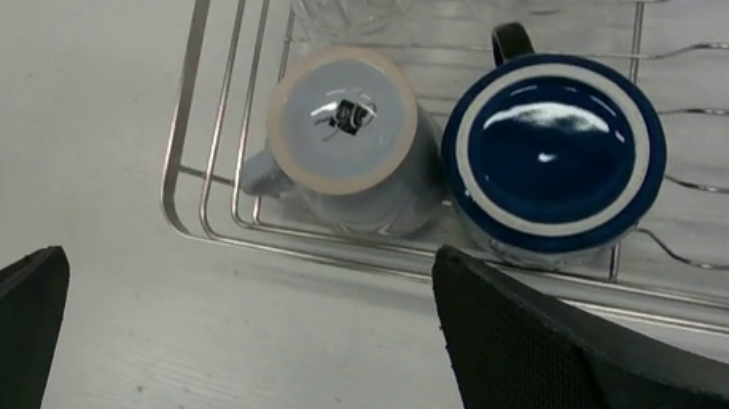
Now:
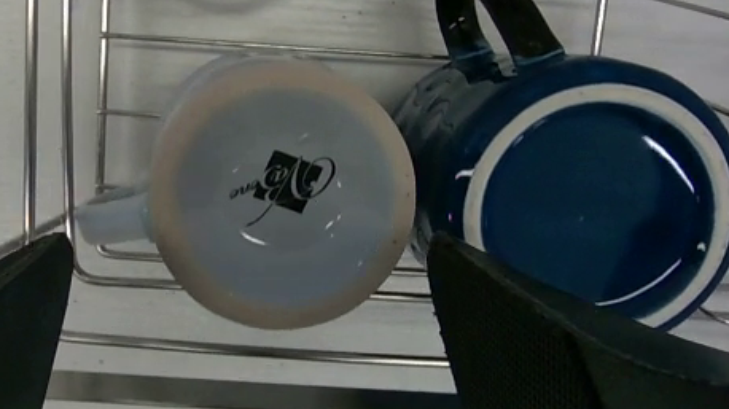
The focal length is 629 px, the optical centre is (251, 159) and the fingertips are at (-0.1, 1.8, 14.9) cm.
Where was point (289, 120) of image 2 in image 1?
[349, 80]
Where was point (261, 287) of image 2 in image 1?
[327, 174]
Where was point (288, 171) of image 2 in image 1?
[349, 111]
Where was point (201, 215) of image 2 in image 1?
[298, 131]
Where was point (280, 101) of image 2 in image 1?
[346, 70]
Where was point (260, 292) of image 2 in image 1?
[325, 176]
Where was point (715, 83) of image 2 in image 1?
out of view
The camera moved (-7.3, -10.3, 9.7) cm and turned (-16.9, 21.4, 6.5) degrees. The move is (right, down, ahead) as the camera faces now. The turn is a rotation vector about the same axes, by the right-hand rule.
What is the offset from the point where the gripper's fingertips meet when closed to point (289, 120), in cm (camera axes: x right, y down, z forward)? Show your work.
Match in image 1: (349, 80)
Lens distortion: small
Without the rotation = (349, 80) rotated by (16.9, -21.4, -6.5) degrees = (85, -124)
Shift in y = -124 − 120 = -244 px
Pixels from centre = -124 − 159 = -283 px
Depth = (focal length × move down − pixels from centre × move ahead) / shift = (629 × (-10.3) − (-283) × 9.7) / (-244) = (-6478.7 − (-2745.1)) / (-244) = -3733.6 / (-244) = 15.3 cm
Right of the camera = (x − centre x) × depth / focal length = (289 − 251) × 15.3 / 629 = 0.9 cm
Down from the camera = (y − centre y) × depth / focal length = (120 − 159) × 15.3 / 629 = -0.9 cm
From the fingertips = (right, down, depth) − fingertips = (0.9, -0.9, 15.3) − (-0.1, 1.8, 14.9) = (1.0, -2.7, 0.4) cm
Between the fingers? no
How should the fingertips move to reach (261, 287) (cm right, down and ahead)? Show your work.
Match in image 1: (327, 174)
Lens distortion: small
Without the rotation = (327, 174) rotated by (16.9, -21.4, -6.5) degrees = (75, -15)
Shift in y = -15 − 287 = -302 px
Pixels from centre = -15 − 159 = -174 px
Depth = (focal length × move down − pixels from centre × move ahead) / shift = (629 × (-10.3) − (-174) × 9.7) / (-302) = (-6478.7 − (-1687.8)) / (-302) = -4790.9 / (-302) = 15.9 cm
Right of the camera = (x − centre x) × depth / focal length = (261 − 251) × 15.9 / 629 = 0.3 cm
Down from the camera = (y − centre y) × depth / focal length = (287 − 159) × 15.9 / 629 = 3.2 cm
From the fingertips = (right, down, depth) − fingertips = (0.3, 3.2, 15.9) − (-0.1, 1.8, 14.9) = (0.4, 1.4, 1.0) cm
Between the fingers? maybe
